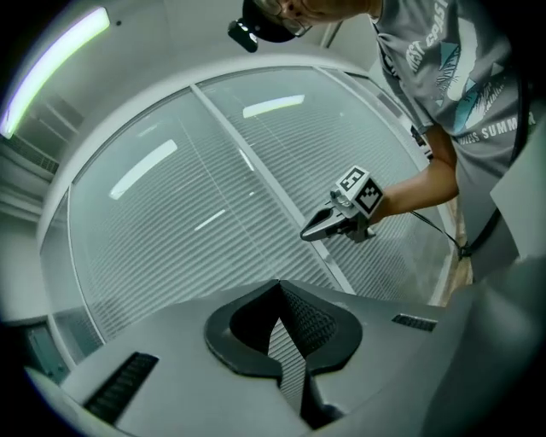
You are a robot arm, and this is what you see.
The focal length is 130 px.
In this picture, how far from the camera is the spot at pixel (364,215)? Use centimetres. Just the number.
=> 22.3
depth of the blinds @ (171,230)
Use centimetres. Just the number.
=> 39.8
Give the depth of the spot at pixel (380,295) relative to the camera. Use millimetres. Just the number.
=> 465
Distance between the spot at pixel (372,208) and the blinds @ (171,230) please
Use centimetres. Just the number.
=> 60.6
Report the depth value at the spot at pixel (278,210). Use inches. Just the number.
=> 18.8
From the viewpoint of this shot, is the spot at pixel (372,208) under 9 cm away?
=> nope
